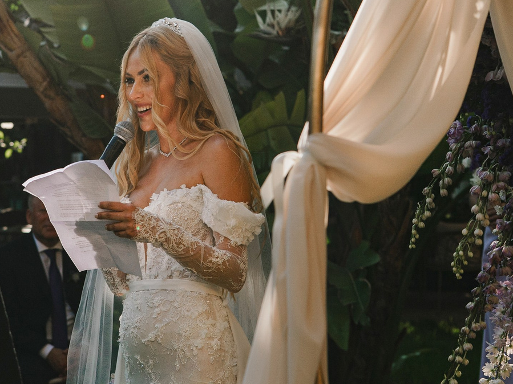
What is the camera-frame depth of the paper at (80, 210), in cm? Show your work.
Edges: (86, 160), (126, 273)
Physical size parallel to the image plane ≈ 23.2 cm
Apparent size = sqrt((126 - 86)^2 + (273 - 160)^2) = 120 px
Focal length ≈ 1420 px
Depth = focal length * physical size / apparent size = 1420 * 23.2 / 120 = 274.5 cm
